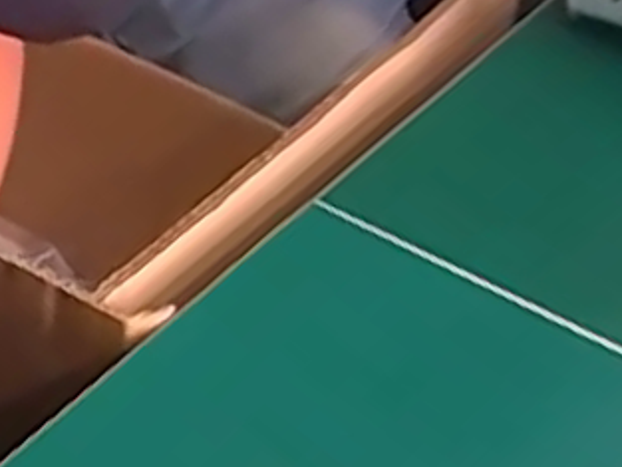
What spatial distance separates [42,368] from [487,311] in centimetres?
14.4

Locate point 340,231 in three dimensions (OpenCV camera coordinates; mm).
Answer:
(9, -1, 433)

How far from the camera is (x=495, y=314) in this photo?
0.411m

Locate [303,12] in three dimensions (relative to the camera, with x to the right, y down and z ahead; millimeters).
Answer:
(-7, -150, 860)

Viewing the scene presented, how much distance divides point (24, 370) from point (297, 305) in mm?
91

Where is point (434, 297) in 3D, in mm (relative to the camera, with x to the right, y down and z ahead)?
(39, 21, 417)

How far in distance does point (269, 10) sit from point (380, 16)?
9.8cm

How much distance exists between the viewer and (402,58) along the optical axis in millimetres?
526

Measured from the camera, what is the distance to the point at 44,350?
0.389m

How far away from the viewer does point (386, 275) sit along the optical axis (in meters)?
0.423

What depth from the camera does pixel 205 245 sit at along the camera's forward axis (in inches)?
16.58

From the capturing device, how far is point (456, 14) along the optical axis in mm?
555

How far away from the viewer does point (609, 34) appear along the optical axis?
1.813 feet

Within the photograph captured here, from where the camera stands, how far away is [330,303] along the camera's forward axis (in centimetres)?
41.2

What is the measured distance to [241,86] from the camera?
857 millimetres
